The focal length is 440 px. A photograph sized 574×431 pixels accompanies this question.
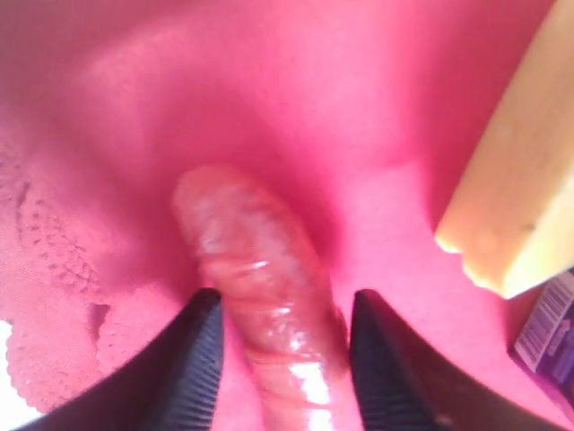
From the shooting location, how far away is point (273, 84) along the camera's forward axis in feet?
0.364

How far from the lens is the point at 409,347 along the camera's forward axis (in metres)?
0.086

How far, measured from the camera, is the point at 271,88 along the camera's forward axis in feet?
0.365

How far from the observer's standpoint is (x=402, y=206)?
0.127m

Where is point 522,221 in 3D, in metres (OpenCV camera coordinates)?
(0.054, 0.005, 0.101)

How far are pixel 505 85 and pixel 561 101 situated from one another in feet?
0.067

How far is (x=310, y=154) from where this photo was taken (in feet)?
0.388

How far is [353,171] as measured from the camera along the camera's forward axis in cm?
12.2

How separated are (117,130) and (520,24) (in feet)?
0.344

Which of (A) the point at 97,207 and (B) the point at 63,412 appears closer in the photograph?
(B) the point at 63,412

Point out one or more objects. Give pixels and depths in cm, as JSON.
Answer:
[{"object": "sausage", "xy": [261, 270], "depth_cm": 11.0}]

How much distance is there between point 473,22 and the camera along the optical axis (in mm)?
112

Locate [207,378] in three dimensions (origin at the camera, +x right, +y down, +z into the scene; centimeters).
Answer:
(-1.7, 4.0, 9.8)

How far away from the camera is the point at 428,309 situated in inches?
5.56

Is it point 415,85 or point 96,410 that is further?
point 415,85

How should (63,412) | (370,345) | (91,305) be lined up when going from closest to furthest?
(63,412)
(370,345)
(91,305)

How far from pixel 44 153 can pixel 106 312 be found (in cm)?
4.7
